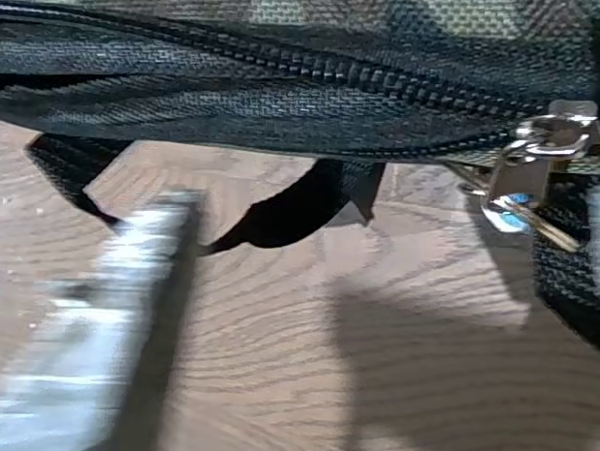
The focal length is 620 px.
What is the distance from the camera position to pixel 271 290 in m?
0.323

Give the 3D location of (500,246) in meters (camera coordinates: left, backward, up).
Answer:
(-0.082, -0.251, -0.009)

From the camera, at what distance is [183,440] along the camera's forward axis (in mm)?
383

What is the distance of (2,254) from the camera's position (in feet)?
1.498

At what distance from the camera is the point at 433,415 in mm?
282

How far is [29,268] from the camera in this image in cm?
44.1

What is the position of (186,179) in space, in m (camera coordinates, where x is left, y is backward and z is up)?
(0.059, -0.336, 0.024)

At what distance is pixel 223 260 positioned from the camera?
1.109 ft

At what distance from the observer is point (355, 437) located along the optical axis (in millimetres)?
309

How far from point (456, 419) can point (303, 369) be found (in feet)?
0.273

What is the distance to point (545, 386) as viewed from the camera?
25.0 cm

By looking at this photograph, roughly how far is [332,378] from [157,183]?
0.142 meters

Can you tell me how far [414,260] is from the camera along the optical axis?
275 mm

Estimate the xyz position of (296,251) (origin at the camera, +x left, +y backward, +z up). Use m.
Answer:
(0.001, -0.310, -0.013)
